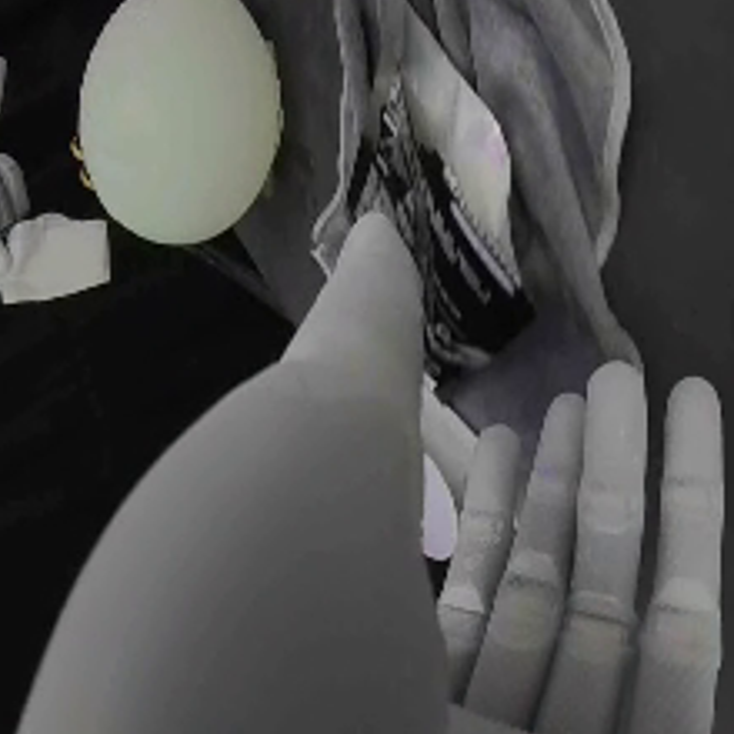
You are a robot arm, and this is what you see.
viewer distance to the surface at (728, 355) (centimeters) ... 13.2
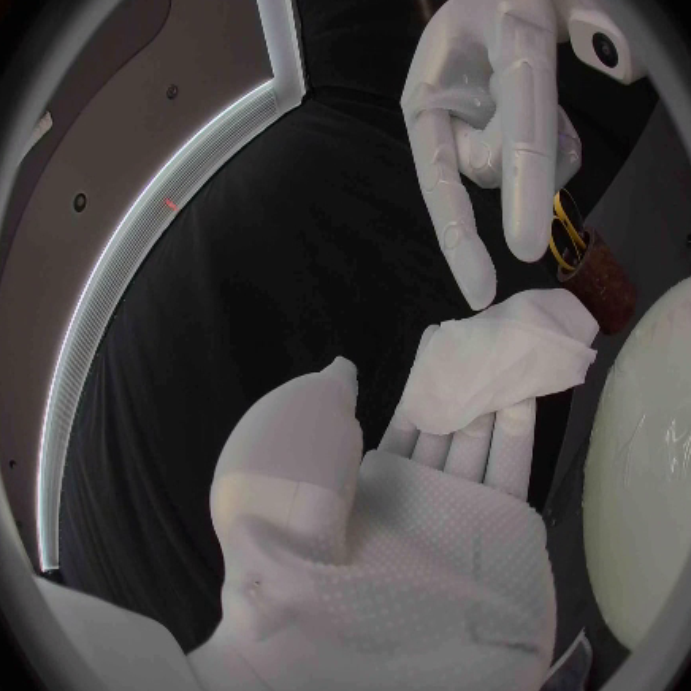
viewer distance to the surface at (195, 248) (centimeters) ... 82.1
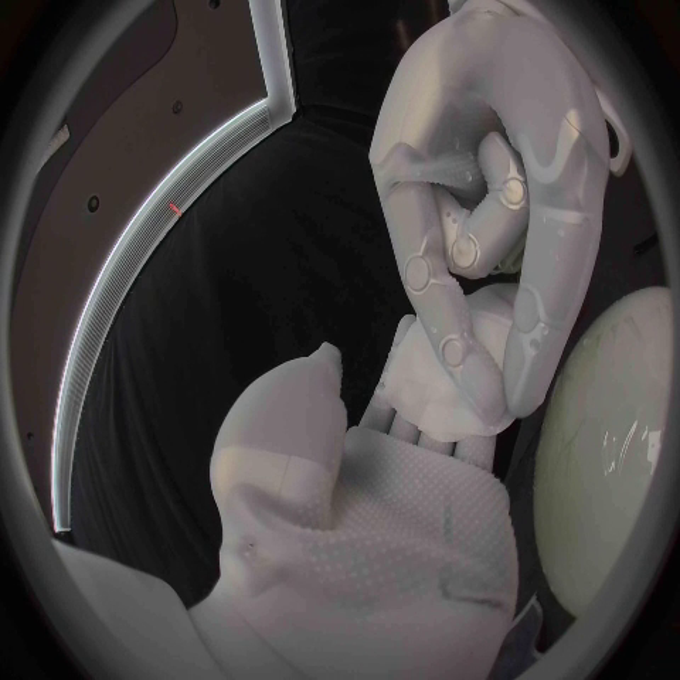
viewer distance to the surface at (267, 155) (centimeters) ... 90.5
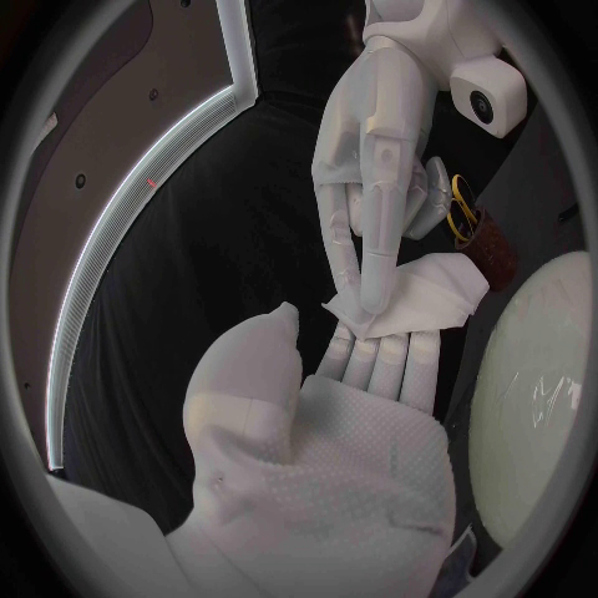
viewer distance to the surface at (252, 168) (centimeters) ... 78.9
